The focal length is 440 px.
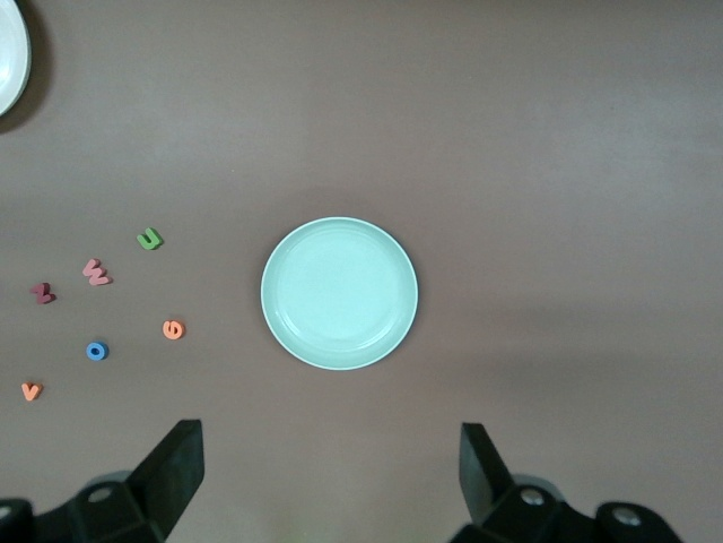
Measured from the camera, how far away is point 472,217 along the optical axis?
0.559 m

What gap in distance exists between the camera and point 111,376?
60.3cm

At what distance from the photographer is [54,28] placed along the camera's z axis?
529 millimetres

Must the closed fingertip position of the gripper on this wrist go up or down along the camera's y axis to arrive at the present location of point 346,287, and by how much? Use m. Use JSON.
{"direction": "up", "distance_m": 0.041}

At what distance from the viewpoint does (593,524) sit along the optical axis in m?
0.100

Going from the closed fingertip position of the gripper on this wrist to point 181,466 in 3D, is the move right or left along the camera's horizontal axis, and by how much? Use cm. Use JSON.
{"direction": "left", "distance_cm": 4.5}

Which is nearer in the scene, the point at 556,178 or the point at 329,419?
the point at 556,178

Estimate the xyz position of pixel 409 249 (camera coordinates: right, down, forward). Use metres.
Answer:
(0.058, -0.031, 0.567)

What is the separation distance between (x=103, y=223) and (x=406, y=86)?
0.427 meters

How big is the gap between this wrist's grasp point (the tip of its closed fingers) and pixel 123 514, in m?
0.078

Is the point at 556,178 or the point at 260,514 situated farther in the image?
the point at 260,514

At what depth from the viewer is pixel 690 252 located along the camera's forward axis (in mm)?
563

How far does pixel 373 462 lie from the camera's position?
0.619 metres

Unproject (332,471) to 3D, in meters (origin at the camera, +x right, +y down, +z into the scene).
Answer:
(-0.045, 0.282, 0.622)

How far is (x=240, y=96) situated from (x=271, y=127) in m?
0.053

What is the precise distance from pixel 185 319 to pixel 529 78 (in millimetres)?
538

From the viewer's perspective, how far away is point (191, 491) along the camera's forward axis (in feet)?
0.461

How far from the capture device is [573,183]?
0.550m

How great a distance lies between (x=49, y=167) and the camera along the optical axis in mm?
557

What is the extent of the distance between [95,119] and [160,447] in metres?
0.559

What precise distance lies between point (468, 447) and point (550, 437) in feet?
1.813

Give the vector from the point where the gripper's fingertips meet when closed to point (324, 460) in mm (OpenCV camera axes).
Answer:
(-46, 207, 456)

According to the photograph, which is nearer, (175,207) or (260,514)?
(175,207)

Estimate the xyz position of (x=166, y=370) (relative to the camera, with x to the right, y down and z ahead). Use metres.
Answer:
(-0.273, 0.134, 0.601)

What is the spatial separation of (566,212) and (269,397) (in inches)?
18.34
